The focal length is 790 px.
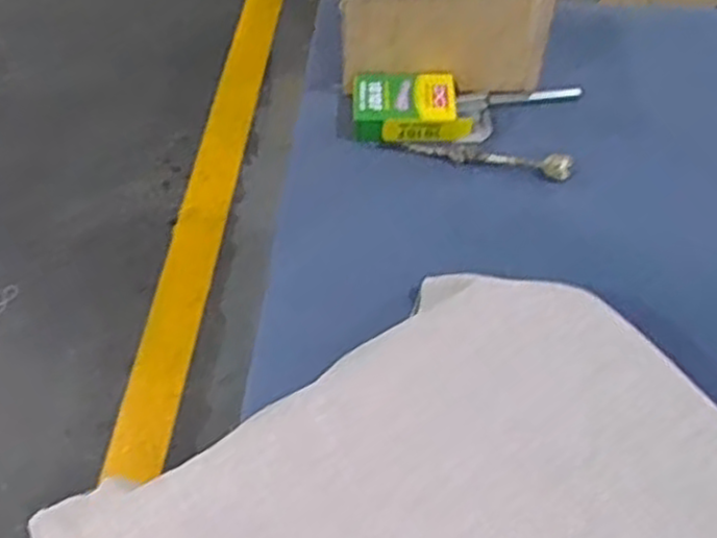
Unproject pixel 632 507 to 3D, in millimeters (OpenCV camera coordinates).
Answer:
(192, 171, 577)

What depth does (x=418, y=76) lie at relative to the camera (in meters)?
0.899

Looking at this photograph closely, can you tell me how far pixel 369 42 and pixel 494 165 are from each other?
0.632 feet

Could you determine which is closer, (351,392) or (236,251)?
(351,392)

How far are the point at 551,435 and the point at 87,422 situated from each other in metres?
1.119

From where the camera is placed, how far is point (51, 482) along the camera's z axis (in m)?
1.412

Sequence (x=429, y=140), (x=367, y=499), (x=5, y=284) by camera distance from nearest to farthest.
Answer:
(x=367, y=499) < (x=429, y=140) < (x=5, y=284)

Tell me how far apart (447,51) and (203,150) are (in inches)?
44.70

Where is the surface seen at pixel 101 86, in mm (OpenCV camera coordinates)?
(-692, -487, 2077)

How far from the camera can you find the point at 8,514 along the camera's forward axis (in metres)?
1.384

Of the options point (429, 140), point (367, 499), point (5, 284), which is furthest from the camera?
point (5, 284)

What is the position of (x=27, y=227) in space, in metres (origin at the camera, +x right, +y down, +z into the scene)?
(-0.762, -0.094, 1.753)

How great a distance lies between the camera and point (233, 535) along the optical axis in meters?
0.555

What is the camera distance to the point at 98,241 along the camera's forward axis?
1751 mm

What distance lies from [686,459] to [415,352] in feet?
0.692

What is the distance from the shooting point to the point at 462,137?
889 millimetres

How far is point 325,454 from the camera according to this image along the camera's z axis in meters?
0.593

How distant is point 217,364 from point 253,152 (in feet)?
1.858

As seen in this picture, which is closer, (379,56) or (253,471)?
(253,471)

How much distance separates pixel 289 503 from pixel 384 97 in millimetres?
481

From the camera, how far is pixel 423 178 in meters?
0.889

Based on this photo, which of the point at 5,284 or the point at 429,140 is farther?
the point at 5,284

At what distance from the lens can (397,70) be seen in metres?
0.904
